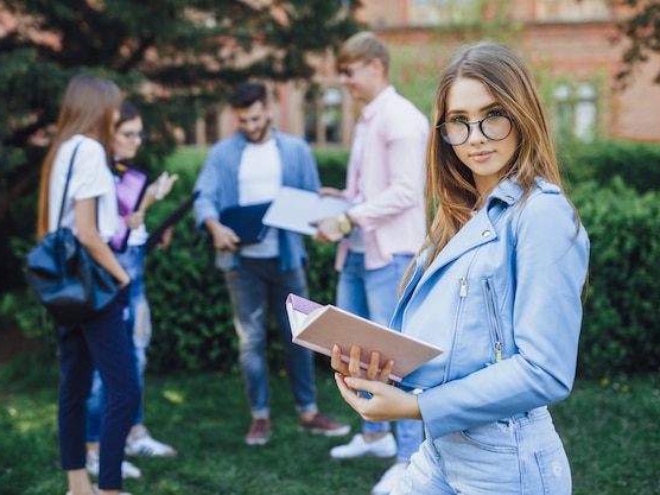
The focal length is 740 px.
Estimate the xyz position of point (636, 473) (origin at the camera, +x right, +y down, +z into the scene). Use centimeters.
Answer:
(163, 119, 389)

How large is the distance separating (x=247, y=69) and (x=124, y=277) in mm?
4736

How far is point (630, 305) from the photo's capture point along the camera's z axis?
553 cm

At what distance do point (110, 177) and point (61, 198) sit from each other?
0.24 metres

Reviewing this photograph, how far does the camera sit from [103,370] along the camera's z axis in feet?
11.0

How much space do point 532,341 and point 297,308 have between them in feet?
1.97

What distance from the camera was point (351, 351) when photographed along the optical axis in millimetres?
1653

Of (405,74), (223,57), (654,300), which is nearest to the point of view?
(654,300)

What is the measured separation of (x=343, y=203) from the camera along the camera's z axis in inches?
164

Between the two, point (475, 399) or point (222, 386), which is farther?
point (222, 386)

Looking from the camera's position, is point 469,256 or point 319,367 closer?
point 469,256

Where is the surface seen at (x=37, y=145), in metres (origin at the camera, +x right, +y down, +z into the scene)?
(-2.71, -0.95, 6.87)

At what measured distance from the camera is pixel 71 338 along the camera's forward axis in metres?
3.47

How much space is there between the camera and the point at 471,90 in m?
1.74

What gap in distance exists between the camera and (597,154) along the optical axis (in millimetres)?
15041

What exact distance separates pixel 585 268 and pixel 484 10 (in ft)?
59.0

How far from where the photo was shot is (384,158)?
3934mm

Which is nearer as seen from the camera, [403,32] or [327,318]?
[327,318]

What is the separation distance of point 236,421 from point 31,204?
14.8 feet

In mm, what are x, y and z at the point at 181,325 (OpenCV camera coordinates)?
(-1209, 636, 5998)

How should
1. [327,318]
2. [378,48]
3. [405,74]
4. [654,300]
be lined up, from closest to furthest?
[327,318] < [378,48] < [654,300] < [405,74]

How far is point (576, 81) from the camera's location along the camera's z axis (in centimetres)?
2002

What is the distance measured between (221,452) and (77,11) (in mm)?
4444
